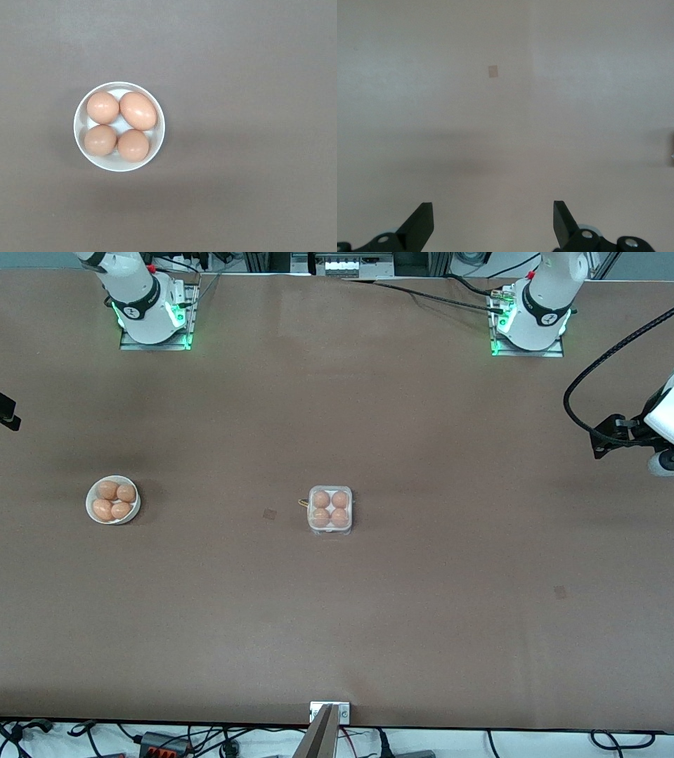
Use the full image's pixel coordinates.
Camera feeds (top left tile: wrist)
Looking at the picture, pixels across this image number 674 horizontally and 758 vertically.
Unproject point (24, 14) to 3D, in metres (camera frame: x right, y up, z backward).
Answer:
(-0.198, 0.153, -0.512)

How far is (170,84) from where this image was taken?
1.782 ft

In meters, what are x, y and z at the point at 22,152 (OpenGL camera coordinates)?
(-0.212, -0.038, -0.544)

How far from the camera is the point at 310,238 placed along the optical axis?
0.60 meters

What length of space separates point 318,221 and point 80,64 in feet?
1.36

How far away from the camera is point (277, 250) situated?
59.7 centimetres

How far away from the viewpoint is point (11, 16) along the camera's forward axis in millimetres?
511

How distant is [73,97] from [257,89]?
0.846 feet

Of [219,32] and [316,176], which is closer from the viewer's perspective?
[219,32]

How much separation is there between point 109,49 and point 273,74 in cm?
23.0

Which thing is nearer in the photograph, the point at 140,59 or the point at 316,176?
the point at 140,59

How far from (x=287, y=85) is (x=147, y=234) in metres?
0.29

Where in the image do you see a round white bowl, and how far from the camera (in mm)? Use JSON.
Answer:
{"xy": [84, 143], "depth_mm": 503}

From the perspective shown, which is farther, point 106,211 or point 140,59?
point 106,211

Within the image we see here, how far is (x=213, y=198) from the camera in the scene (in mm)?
576

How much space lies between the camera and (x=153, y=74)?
1.768 ft

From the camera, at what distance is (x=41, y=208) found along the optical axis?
0.56 metres

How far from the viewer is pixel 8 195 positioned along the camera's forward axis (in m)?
0.55
